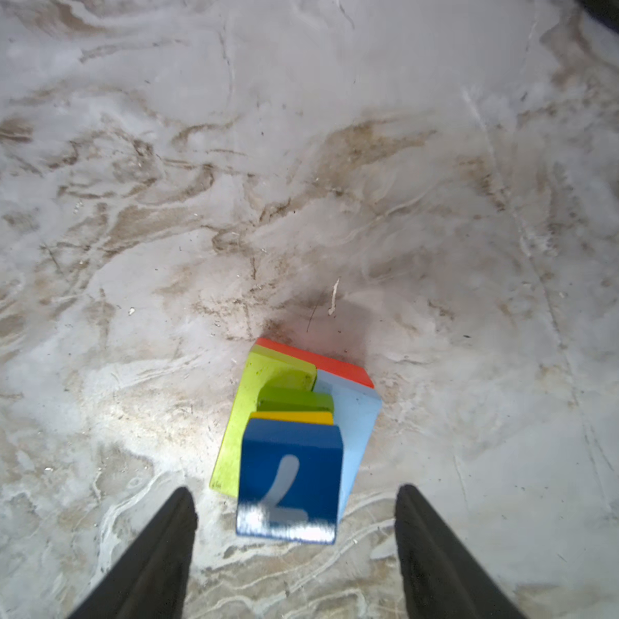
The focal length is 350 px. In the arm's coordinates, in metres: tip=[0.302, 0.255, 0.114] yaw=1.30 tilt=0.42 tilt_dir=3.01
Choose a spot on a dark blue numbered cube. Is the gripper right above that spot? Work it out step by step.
Dark blue numbered cube: pixel (291, 472)
Spot straight below the gripper: (292, 495)
Offset right in the image: about 0.000 m
Offset up in the image: about 0.006 m
Image right, in the arm's axes = (cos(yaw), sin(yaw)) = (cos(1.30), sin(1.30)) = (0.267, 0.964)
Image up, in the arm's axes = (-sin(yaw), cos(yaw)) = (-0.964, 0.267)
Move = offset right * image right + offset up * image up = 0.000 * (0.267, 0.964) + 0.006 * (-0.964, 0.267) = (-0.006, 0.002) m
Target = tip + move = (0.302, 0.255) + (-0.006, 0.002) = (0.296, 0.257) m
Length of the move = sqrt((-0.006)^2 + 0.002^2) = 0.006 m
Lined up (within 0.02 m)? 0.006 < 0.02, so yes
